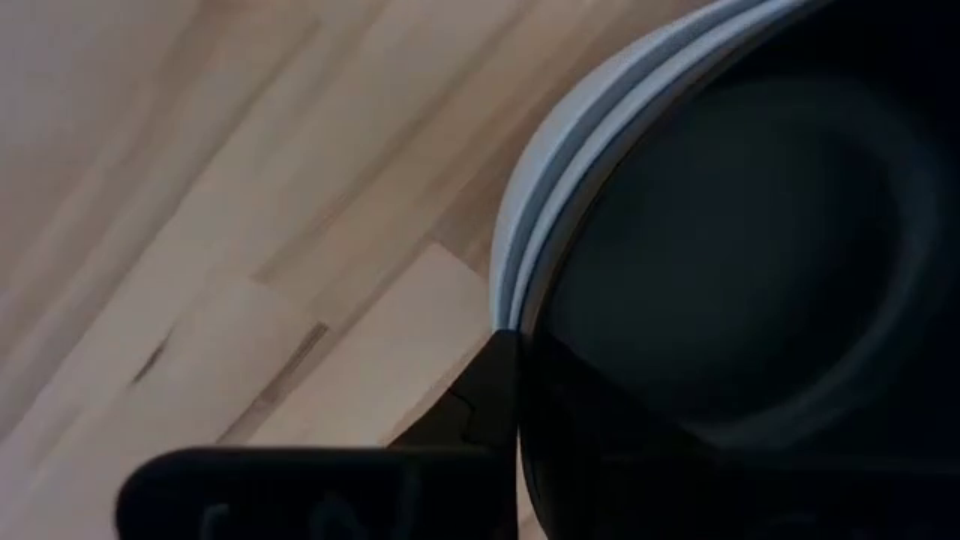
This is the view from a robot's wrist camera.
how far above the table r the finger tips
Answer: 7.5 centimetres
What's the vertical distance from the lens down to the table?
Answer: 16.3 centimetres
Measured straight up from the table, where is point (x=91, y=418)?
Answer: 0.0 centimetres
